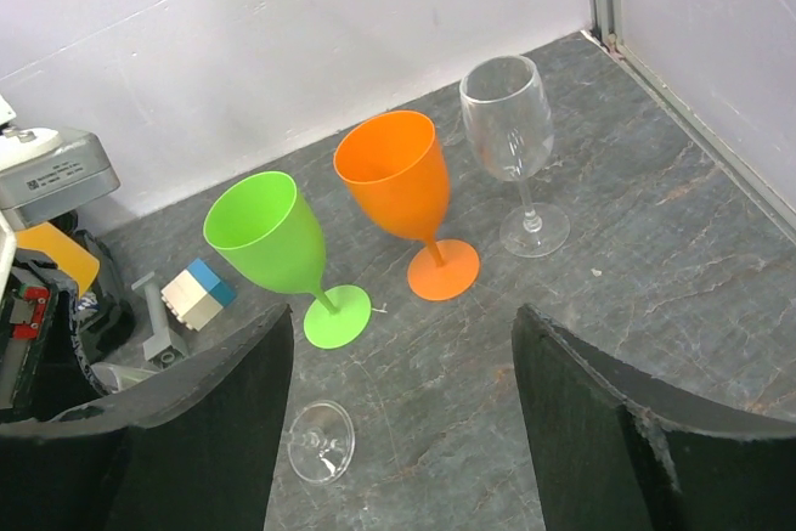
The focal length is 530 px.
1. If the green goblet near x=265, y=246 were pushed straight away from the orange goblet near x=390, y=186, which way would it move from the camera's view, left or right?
left
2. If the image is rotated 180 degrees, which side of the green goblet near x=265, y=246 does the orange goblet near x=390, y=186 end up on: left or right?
left
